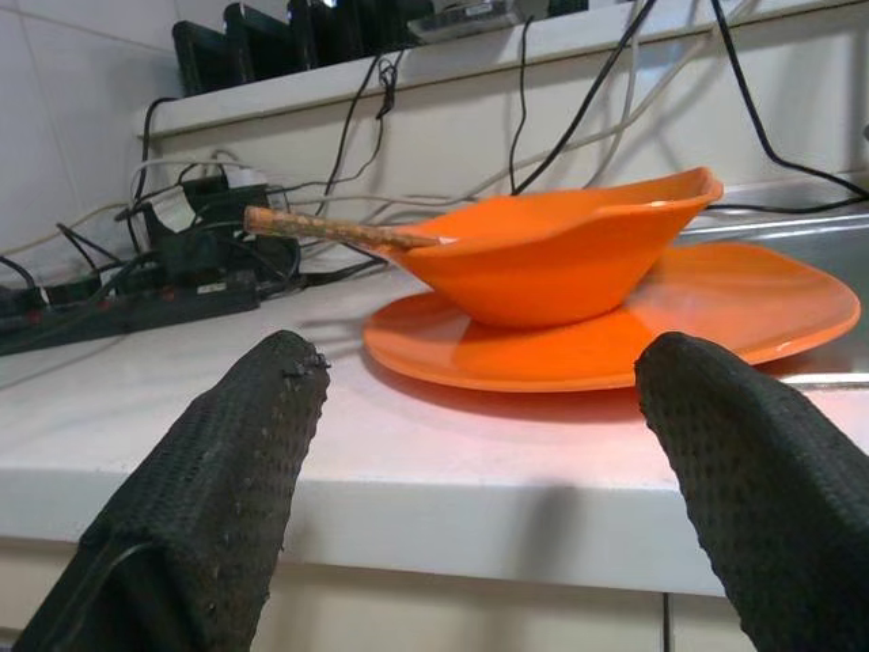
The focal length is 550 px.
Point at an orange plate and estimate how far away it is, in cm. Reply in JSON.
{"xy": [747, 298], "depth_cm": 27.4}
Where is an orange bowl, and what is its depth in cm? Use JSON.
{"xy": [547, 258], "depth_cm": 23.8}
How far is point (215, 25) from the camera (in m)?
0.951
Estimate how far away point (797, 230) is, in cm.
52.8
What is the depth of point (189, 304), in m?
0.490
